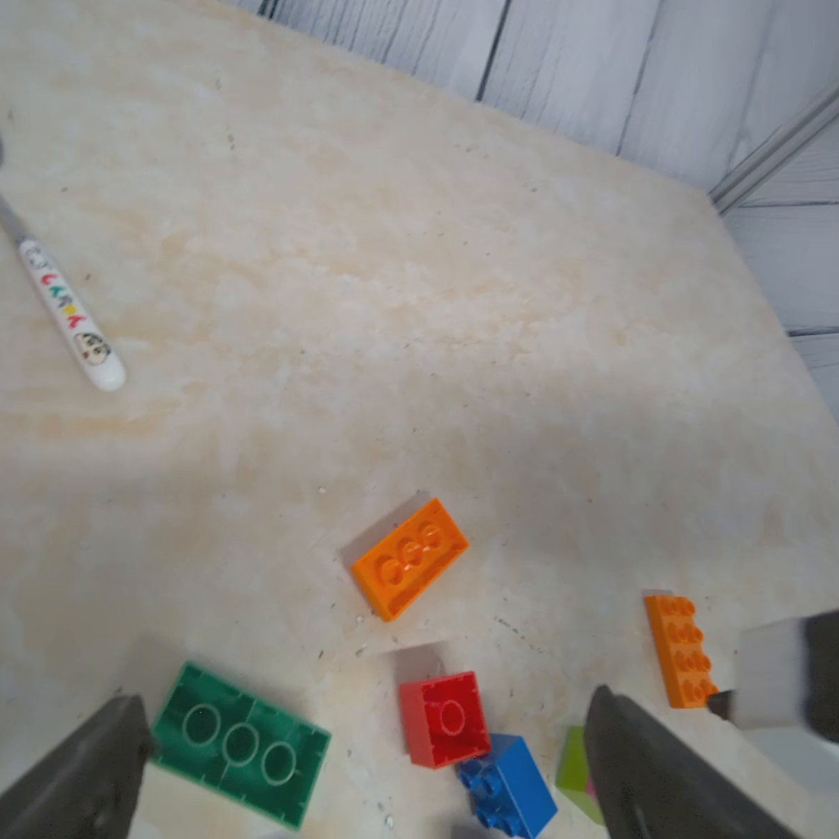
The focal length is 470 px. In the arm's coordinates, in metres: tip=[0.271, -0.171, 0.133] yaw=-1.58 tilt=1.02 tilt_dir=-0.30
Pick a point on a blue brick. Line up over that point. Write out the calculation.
Blue brick: pixel (510, 791)
Spot straight below the gripper: (239, 711)
Offset right in the image ≈ 0.112 m
Offset up in the image ≈ -0.028 m
Image right, in the arm's axes = (cos(yaw), sin(yaw)) = (cos(-1.58), sin(-1.58)) = (-0.009, -1.000)
Image up, in the arm's axes = (-sin(yaw), cos(yaw)) = (1.000, -0.009)
Move = offset right · image right + offset up · image up = 0.112 · (-0.009, -1.000) + (-0.028) · (1.000, -0.009) = (-0.029, -0.112) m
Goal = tip + move = (0.271, -0.171) + (-0.029, -0.112) = (0.242, -0.283) m
Length of the move = √((-0.029)² + (-0.112)²) = 0.116 m
Lined up to begin with (within 0.02 m)? 0.116 ≥ 0.02, so no
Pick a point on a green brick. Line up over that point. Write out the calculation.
Green brick: pixel (263, 770)
Spot straight below the gripper: (239, 711)
Offset right in the image ≈ 0.010 m
Offset up in the image ≈ -0.018 m
Image right, in the arm's axes = (cos(yaw), sin(yaw)) = (cos(-1.58), sin(-1.58)) = (-0.009, -1.000)
Image up, in the arm's axes = (-sin(yaw), cos(yaw)) = (1.000, -0.009)
Move = offset right · image right + offset up · image up = 0.010 · (-0.009, -1.000) + (-0.018) · (1.000, -0.009) = (-0.018, -0.010) m
Goal = tip + move = (0.271, -0.171) + (-0.018, -0.010) = (0.253, -0.181) m
Length of the move = √((-0.018)² + (-0.010)²) = 0.021 m
Lined up to begin with (within 0.02 m)? 0.021 ≥ 0.02, so no
